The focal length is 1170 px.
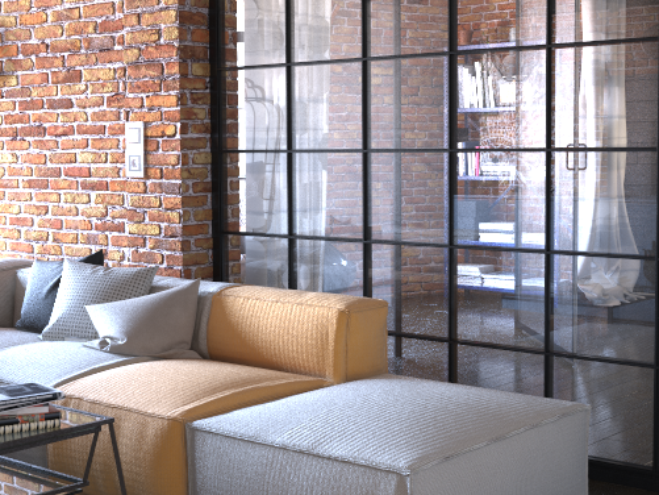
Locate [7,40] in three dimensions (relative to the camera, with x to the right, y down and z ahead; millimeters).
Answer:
(-1675, -1077, 6039)

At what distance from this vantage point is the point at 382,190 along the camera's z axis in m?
4.78

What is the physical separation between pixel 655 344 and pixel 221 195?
218 centimetres

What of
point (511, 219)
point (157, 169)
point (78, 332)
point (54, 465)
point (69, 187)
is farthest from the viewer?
point (69, 187)

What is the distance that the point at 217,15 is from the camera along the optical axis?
5.31 metres

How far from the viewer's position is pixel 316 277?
5045 millimetres

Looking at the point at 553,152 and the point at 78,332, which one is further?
the point at 78,332

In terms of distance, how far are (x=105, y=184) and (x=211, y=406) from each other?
208cm

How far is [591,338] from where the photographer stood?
422 centimetres

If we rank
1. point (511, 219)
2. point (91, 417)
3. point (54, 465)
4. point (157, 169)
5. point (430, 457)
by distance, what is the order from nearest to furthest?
point (430, 457)
point (91, 417)
point (54, 465)
point (511, 219)
point (157, 169)

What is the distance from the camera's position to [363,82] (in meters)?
4.79

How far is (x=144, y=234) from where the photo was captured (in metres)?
5.45

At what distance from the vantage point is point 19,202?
6080 mm

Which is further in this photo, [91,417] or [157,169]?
[157,169]

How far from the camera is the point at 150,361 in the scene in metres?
4.45

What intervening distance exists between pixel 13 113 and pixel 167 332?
2075mm

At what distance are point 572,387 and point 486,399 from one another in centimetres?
62

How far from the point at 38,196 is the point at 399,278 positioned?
2.17 m

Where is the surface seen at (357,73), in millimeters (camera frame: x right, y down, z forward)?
(114, -721, 4820)

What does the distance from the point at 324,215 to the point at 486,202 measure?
816 millimetres

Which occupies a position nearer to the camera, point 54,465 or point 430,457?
point 430,457

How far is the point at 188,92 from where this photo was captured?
208 inches

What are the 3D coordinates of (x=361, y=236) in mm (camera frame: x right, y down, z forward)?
(132, -47, 4869)
